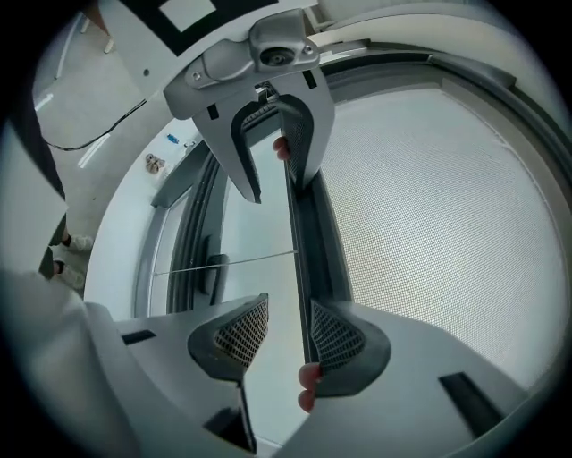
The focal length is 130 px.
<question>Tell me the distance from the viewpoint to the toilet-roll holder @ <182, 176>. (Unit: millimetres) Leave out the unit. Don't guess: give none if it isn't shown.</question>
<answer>none</answer>
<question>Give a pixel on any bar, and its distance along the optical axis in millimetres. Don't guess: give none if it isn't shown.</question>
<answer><298, 241>, 121 millimeters</answer>
